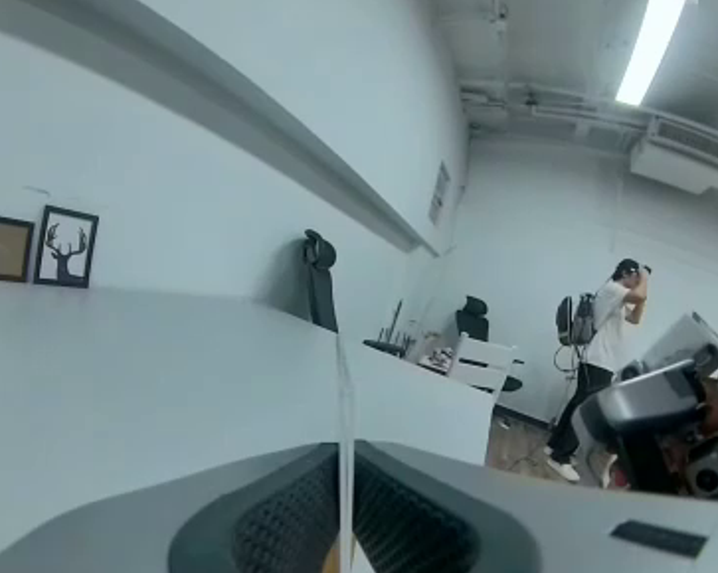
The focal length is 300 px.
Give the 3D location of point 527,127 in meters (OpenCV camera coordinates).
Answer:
(1.840, -1.755, 2.866)

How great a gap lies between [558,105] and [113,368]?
3.516 meters

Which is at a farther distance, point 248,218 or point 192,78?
point 248,218

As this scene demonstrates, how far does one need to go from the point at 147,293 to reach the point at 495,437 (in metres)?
2.582

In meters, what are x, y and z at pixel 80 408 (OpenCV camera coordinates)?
(-0.314, 0.134, 0.242)

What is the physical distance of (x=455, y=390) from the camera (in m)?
0.737

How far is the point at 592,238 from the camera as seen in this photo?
2607 millimetres

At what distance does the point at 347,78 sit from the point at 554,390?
10.141ft

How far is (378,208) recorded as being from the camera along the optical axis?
6.398 feet

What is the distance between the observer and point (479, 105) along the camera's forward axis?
2653 millimetres

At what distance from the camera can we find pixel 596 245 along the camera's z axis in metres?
2.581

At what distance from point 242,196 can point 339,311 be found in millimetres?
994

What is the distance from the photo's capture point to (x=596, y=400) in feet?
0.443

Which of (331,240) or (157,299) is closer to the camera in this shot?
(157,299)

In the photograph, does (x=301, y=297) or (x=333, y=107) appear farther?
(x=301, y=297)

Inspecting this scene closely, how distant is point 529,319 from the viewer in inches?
109.51

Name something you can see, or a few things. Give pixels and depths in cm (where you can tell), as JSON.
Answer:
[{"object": "white wall", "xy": [208, 161], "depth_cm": 88.8}, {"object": "lit strip light", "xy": [657, 32]}]

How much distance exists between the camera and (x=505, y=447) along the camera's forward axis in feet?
6.717
